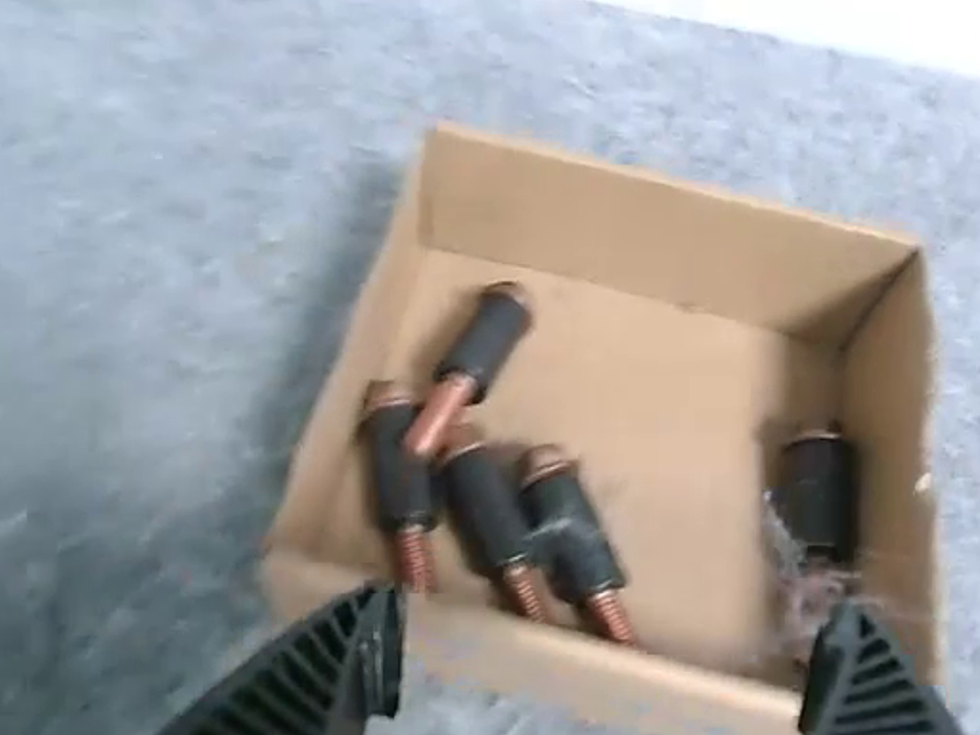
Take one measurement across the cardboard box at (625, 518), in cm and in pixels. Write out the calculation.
Actual size ≈ 15.4 cm
Opposite edges: (575, 714), (710, 190)
Apparent size = √((710 − 575)² + (714 − 190)²) = 541 px
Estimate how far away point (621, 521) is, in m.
0.25
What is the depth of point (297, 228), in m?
0.29
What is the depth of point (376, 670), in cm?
11.4
